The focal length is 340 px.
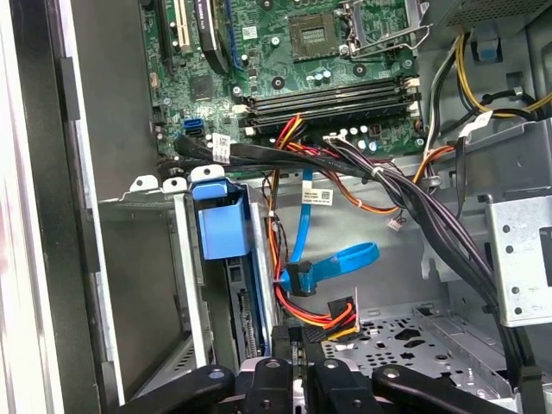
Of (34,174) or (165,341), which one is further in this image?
(165,341)

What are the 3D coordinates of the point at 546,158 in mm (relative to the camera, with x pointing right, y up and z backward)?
(137, 26, -170)

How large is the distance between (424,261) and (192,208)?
0.186 meters

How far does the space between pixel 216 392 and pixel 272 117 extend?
0.812 feet

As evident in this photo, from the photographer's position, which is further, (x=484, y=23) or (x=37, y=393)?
(x=37, y=393)

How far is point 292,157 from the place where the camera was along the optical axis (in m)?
0.244

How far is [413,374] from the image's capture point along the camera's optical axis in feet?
0.348

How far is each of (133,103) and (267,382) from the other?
24.8 centimetres

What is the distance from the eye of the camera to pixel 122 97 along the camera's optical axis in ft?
0.830

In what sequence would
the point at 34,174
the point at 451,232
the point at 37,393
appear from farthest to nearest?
the point at 37,393 → the point at 451,232 → the point at 34,174

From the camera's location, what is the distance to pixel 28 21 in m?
0.164

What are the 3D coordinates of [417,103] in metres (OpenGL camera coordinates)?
(0.119, 0.090, -0.284)

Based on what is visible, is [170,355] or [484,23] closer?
[170,355]

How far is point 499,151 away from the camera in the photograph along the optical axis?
203 millimetres

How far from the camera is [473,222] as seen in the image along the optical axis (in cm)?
25.9

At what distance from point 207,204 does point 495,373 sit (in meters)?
0.180

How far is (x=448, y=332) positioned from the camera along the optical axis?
0.269m

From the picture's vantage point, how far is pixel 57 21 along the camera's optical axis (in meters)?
0.169

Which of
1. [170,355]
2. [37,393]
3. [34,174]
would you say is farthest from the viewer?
[37,393]

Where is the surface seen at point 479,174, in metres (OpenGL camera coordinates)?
(0.138, 0.024, -0.227)

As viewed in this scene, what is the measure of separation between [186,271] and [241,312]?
0.118 feet

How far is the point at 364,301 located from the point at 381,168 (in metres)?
0.142

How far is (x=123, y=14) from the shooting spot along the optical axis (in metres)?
0.282
